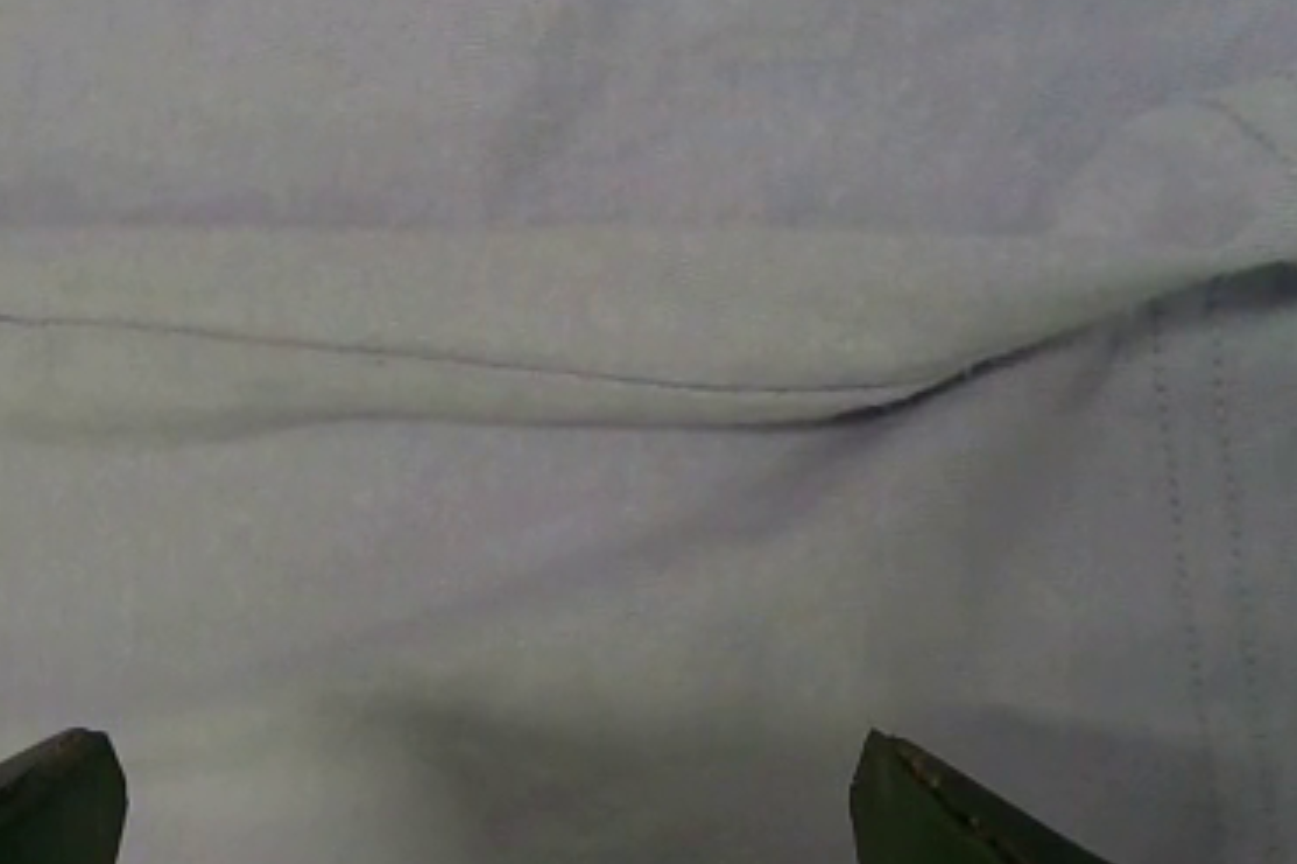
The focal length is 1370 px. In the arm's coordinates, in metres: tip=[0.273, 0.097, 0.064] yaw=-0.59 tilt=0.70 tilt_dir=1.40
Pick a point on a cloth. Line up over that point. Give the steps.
Cloth: pixel (484, 306)
Where the gripper would land: (621, 639)
Offset right in the image ~ -0.020 m
Offset up in the image ~ 0.047 m
Image right, in the arm's axes = (cos(yaw), sin(yaw)) = (cos(-0.59), sin(-0.59)) = (0.831, -0.556)
Image up, in the arm's axes = (-sin(yaw), cos(yaw)) = (0.556, 0.831)
Move = offset right * image right + offset up * image up = -0.020 * (0.831, -0.556) + 0.047 * (0.556, 0.831) = (0.010, 0.050) m
Target = tip + move = (0.273, 0.097) + (0.010, 0.050) = (0.283, 0.147) m
Distance to move = sqrt(0.010**2 + 0.050**2) = 0.051 m
Lined up before moving (within 0.02 m)? 0.051 >= 0.02, so no
